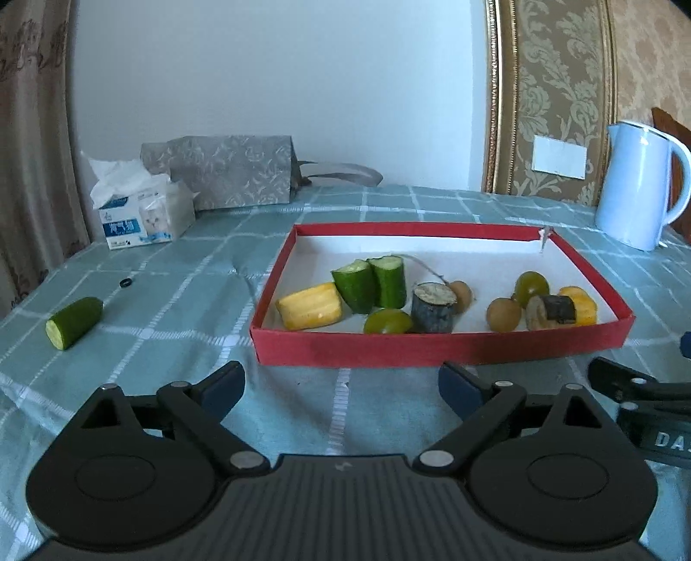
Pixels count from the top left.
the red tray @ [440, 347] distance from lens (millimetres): 200
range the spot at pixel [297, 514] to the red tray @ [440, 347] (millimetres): 170
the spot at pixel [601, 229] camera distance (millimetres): 468
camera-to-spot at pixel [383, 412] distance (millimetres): 185
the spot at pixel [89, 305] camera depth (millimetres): 247
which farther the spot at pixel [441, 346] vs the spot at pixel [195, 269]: spot at pixel [195, 269]
